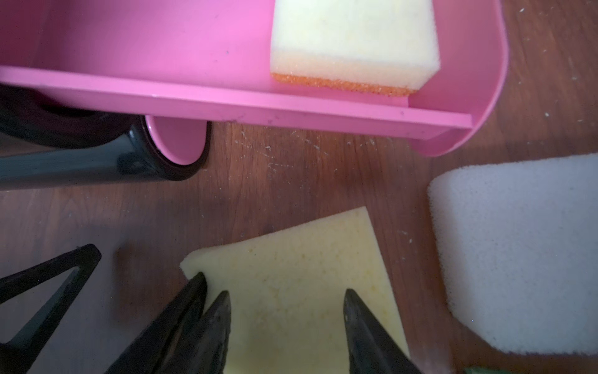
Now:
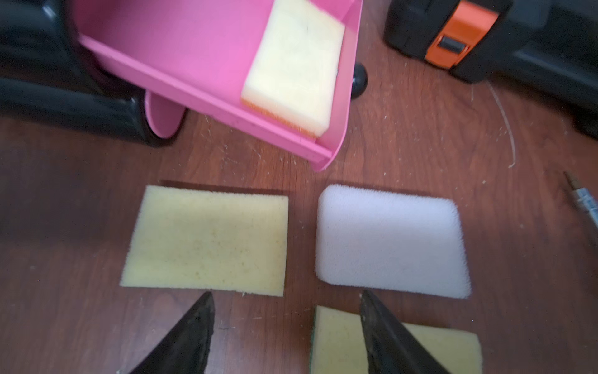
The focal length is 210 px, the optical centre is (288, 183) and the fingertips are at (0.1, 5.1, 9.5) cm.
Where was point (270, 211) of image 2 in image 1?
[344, 239]
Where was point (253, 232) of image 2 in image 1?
[329, 280]
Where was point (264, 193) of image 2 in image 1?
[330, 210]
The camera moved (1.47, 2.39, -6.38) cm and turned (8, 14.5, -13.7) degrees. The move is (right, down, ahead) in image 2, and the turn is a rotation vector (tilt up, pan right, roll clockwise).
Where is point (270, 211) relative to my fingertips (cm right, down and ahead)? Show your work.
In image 1: (344, 239)
Lens distortion: small
With the camera's turn undone = (344, 239) rotated by (-8, -14.5, 13.7) degrees = (273, 276)
Shift in y = 276 - 211 = 65 px
Pixels from centre = 276 - 183 = 93 px
Depth = (focal length · move down - pixels from centre · move ahead) / shift = (210 · 2.39 - 93 · (-6.38)) / 65 = (501.9 - (-593.34)) / 65 = 1095.24 / 65 = 16.8 cm
Right of the camera ≈ -1.4 cm
Down from the camera ≈ 2.1 cm
From the fingertips = (right, down, depth) - fingertips = (-1.4, 2.1, 16.8) - (0.1, 5.1, 9.5) = (-1.5, -3.0, 7.3) cm
Would the fingertips close on that exact spot? no
